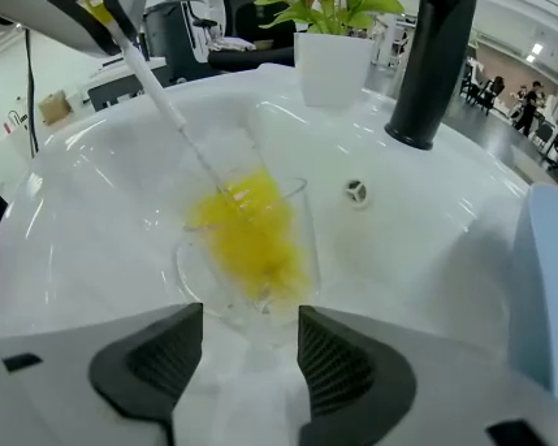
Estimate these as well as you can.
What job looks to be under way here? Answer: A robot seems to be cleaning a clear cup with a brush over a sink.
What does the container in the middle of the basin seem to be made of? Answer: Clear glass or plastic
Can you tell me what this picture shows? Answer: A gripper's view of a glossy white basin where a yellow-headed brush with a long white handle is inside a clear container, with a potted plant and an office-like room behind.
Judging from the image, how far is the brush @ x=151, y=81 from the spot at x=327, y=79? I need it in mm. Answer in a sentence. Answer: They're about 149mm apart.
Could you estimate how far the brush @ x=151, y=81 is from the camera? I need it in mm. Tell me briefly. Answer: Somewhere near 71mm.
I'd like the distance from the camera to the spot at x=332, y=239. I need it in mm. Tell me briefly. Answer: Approximately 175mm.
